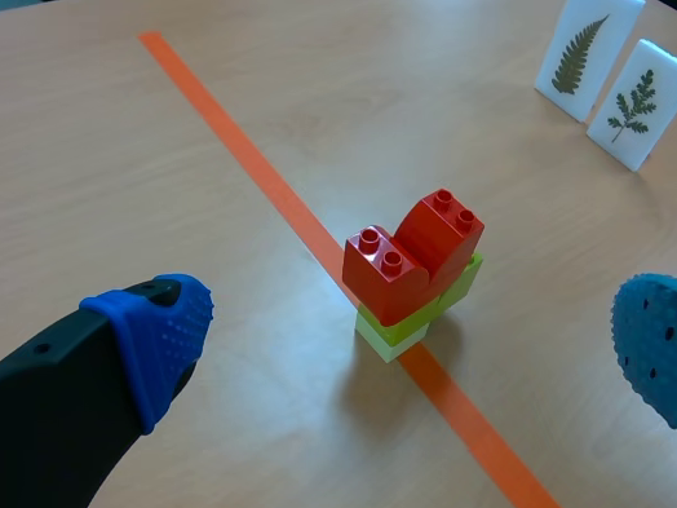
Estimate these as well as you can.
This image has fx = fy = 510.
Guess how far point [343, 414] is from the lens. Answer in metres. Its depth is about 0.279 m.
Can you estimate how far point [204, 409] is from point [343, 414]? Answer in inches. Around 3.0 in, point to point.
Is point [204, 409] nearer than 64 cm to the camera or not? yes
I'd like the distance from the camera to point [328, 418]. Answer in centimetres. I'd say 27.8 cm.
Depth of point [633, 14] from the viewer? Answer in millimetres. The depth is 374 mm.
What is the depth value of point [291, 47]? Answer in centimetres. That's 47.6 cm.
